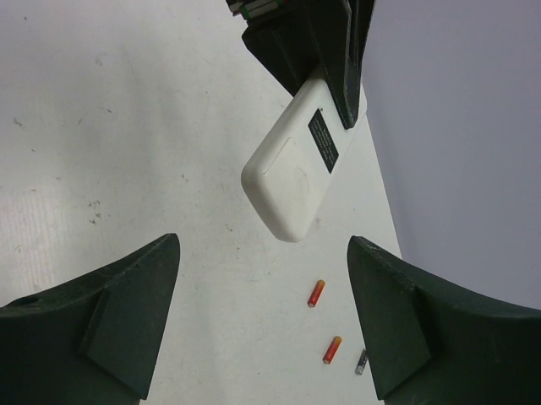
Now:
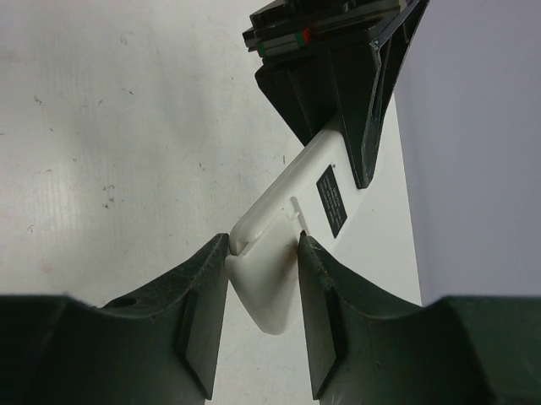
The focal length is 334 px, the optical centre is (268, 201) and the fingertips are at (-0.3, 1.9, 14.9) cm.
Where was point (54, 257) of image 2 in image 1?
[44, 275]
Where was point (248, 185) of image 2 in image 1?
[232, 192]
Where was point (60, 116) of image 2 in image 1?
[41, 136]
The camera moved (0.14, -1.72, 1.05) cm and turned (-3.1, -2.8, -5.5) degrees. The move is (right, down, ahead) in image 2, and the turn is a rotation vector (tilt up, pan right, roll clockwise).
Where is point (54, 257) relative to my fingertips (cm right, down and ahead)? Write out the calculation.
Same point in image 1: (44, 275)
Lens distortion: small
Corrected for the turn = (44, 275) rotated by (3.1, 2.8, 5.5) degrees = (64, 234)
Parallax in y = 234 − 257 = -23 px
Pixels from centre = 234 − 201 = 33 px
Depth = (focal length × move down − pixels from centre × move ahead) / parallax = (334 × (-1.72) − 33 × 1.05) / (-23) = (-574.48 − 34.65) / (-23) = -609.13 / (-23) = 26.5 cm
Right of the camera ≈ -17.2 cm
Down from the camera ≈ 4.5 cm
Offset = (right, down, depth) − fingertips = (-17.2, 4.5, 26.5) − (-0.3, 1.9, 14.9) = (-16.9, 2.6, 11.6) cm
Would the fingertips close on that exact spot? no
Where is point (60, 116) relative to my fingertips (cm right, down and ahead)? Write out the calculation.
Same point in image 1: (41, 136)
Lens distortion: small
Corrected for the turn = (41, 136) rotated by (3.1, 2.8, 5.5) degrees = (69, 99)
Parallax in y = 99 − 116 = -17 px
Pixels from centre = 99 − 201 = -102 px
Depth = (focal length × move down − pixels from centre × move ahead) / parallax = (334 × (-1.72) − (-102) × 1.05) / (-17) = (-574.48 − (-107.1)) / (-17) = -467.38 / (-17) = 27.5 cm
Right of the camera ≈ -17.4 cm
Down from the camera ≈ -7.1 cm
Offset = (right, down, depth) − fingertips = (-17.4, -7.1, 27.5) − (-0.3, 1.9, 14.9) = (-17.1, -9.0, 12.6) cm
Would the fingertips close on that exact spot? no
